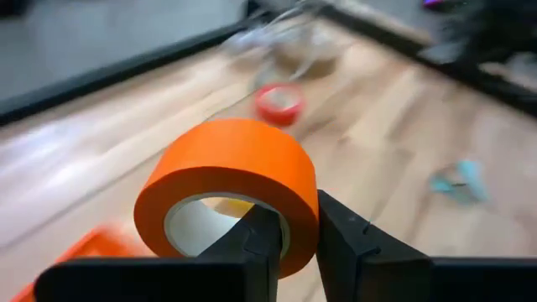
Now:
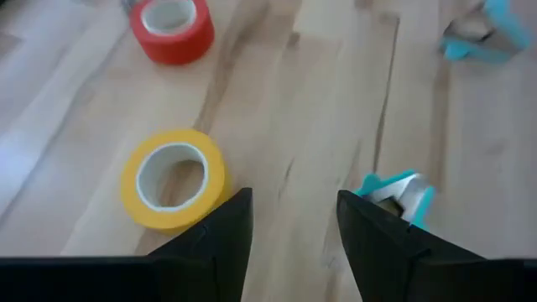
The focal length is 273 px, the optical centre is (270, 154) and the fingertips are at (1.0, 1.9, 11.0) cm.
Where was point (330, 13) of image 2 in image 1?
[370, 136]
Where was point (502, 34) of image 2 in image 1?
[469, 187]
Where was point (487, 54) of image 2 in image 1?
[458, 196]
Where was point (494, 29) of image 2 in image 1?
[466, 183]
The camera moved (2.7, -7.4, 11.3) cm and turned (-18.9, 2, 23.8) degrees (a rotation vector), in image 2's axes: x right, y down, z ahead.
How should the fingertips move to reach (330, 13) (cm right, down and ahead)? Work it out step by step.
In image 1: (370, 136)
Lens distortion: small, but the shift is too small to rely on once the turn is undone
Estimated depth ≈ 26.6 cm
Right of the camera ≈ 5.8 cm
Down from the camera ≈ -13.9 cm
From the fingertips = (right, down, depth) − fingertips = (5.8, -13.9, 26.6) − (1.0, 1.9, 11.0) = (4.8, -15.8, 15.6) cm
If I closed now, would that point be between the fingertips? no
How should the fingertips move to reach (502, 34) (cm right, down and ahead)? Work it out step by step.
In image 1: (469, 187)
Lens distortion: small
Without the rotation = (469, 187) rotated by (18.9, -2, -23.8) degrees = (445, 13)
Disparity in x = 445 − 502 = -57 px
Pixels from centre = 445 − 270 = 175 px
Depth = (focal length × move right − pixels from centre × move ahead) ÷ disparity = (273 × 2.7 − 175 × 11.3) ÷ (-57) = (737.1 − 1977.5) ÷ (-57) = -1240.4 ÷ (-57) = 21.8 cm
Right of the camera ≈ 18.8 cm
Down from the camera ≈ -9.7 cm
From the fingertips = (right, down, depth) − fingertips = (18.8, -9.7, 21.8) − (1.0, 1.9, 11.0) = (17.8, -11.6, 10.8) cm
If I closed now, would that point be between the fingertips? no
